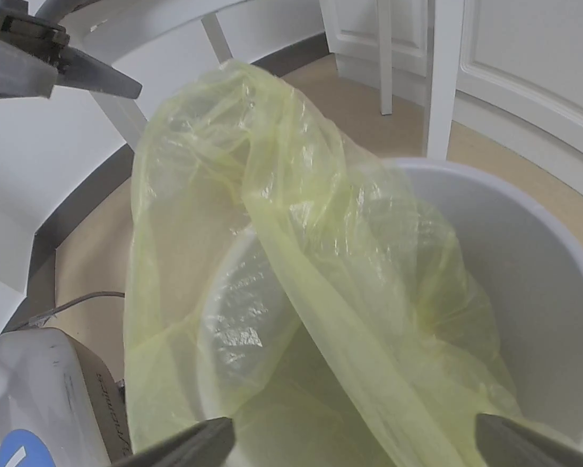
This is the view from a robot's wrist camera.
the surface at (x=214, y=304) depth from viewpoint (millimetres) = 156
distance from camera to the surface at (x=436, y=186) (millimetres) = 176
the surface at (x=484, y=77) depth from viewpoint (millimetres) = 421
